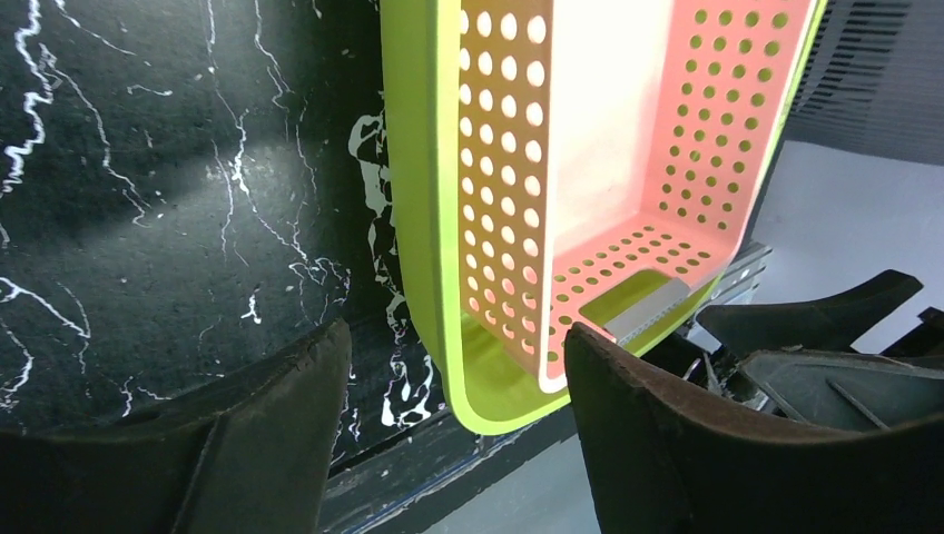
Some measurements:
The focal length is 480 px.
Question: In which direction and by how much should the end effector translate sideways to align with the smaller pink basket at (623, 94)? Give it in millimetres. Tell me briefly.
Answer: 110 mm right, approximately.

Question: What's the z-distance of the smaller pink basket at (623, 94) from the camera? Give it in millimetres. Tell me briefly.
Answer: The camera is 323 mm from the smaller pink basket at (623, 94).

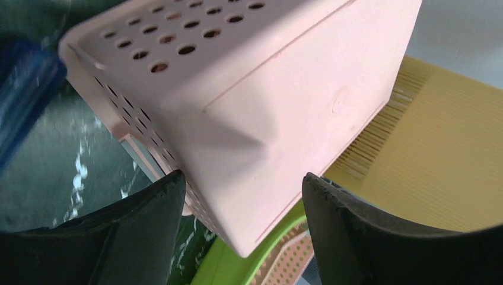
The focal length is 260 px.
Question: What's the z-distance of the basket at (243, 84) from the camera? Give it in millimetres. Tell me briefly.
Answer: The camera is 112 mm from the basket at (243, 84).

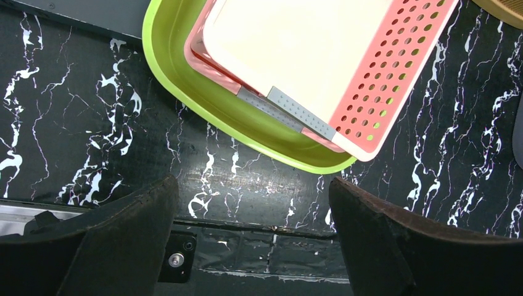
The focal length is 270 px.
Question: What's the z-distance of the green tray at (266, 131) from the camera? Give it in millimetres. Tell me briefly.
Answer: The camera is 363 mm from the green tray at (266, 131).

